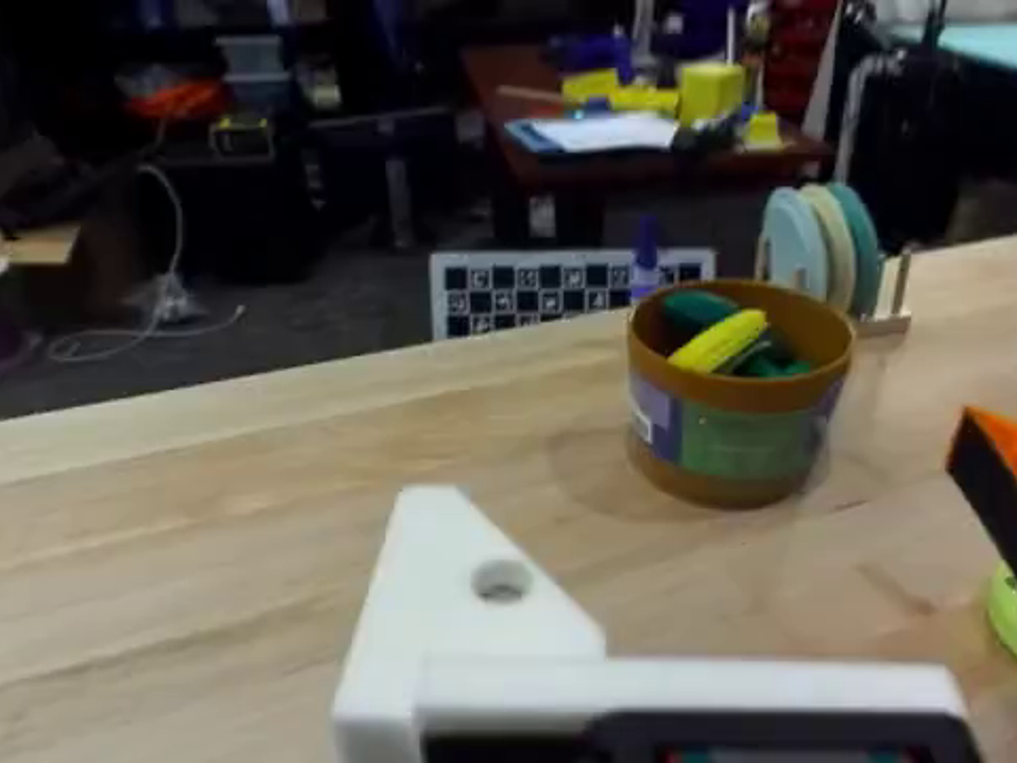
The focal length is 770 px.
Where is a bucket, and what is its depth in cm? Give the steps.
Location: (725, 433)
Edge pixels: (631, 380), (833, 405)
Size in the image = sqrt((833 - 631)**2 + (405 - 380)**2) = 204 px
Actual size ~ 11.9 cm
Distance from the camera = focal length * actual size / size in the image = 770 * 11.9 / 204 = 44.9 cm
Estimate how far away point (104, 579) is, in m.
0.43
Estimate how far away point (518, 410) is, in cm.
57.8
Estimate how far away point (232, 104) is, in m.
3.63
